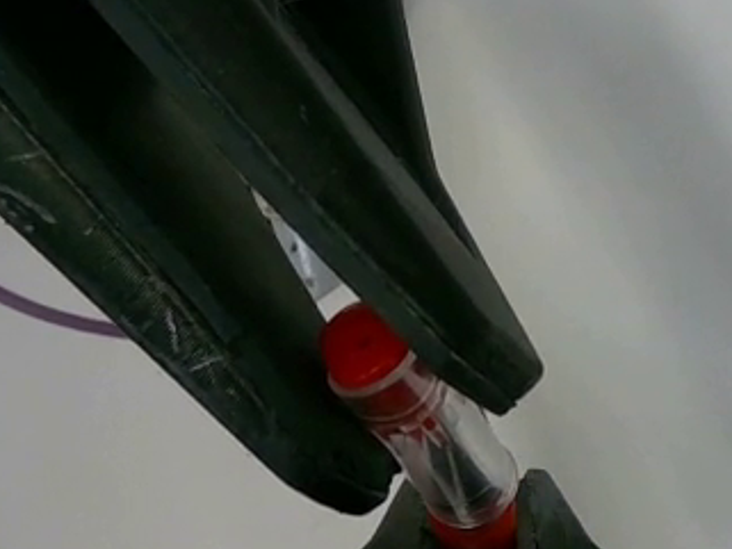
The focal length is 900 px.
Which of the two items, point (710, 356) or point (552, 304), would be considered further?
point (552, 304)

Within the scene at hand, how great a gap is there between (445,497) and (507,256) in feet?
1.319

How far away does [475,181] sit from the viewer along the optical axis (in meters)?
0.518

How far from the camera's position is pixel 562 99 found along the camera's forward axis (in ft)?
1.599

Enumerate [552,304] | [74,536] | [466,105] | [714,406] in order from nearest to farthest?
1. [714,406]
2. [552,304]
3. [466,105]
4. [74,536]

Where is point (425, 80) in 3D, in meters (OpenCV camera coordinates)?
(0.037, -0.116, 0.552)

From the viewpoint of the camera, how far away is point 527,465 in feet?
1.544

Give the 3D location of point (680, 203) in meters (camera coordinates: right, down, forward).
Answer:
(0.156, -0.036, 0.435)

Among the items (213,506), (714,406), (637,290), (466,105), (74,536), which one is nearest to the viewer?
(714,406)

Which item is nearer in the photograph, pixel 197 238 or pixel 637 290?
pixel 197 238

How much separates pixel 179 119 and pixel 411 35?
0.500 metres

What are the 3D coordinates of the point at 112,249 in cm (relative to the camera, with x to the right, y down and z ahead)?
(-2.2, -0.2, 8.3)

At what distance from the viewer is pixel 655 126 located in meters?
0.449

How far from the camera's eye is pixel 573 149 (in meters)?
0.478

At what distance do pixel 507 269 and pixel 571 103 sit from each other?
0.096 metres

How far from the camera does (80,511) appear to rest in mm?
719

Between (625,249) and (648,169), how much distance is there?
0.042 metres

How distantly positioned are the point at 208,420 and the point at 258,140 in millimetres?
582

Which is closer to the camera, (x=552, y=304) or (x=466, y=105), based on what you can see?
(x=552, y=304)

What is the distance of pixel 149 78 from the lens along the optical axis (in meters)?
0.082

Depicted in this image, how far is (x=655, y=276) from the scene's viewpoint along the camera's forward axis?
43.8 centimetres

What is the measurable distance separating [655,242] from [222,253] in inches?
15.44

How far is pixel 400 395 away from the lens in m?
0.082
